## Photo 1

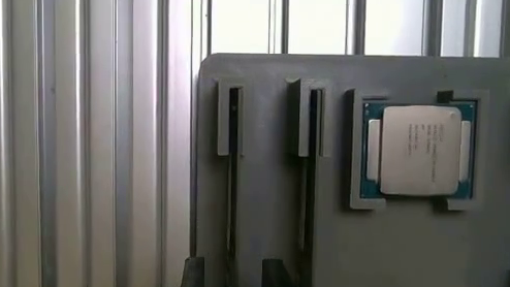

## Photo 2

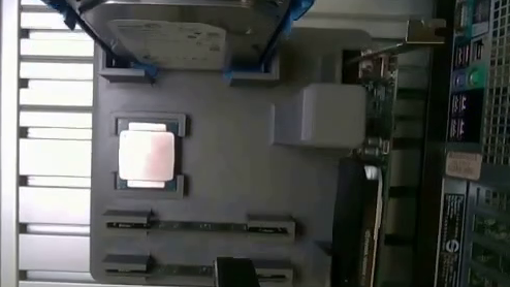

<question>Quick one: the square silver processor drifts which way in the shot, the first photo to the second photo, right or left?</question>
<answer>Left</answer>
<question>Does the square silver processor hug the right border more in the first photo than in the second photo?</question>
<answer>Yes</answer>
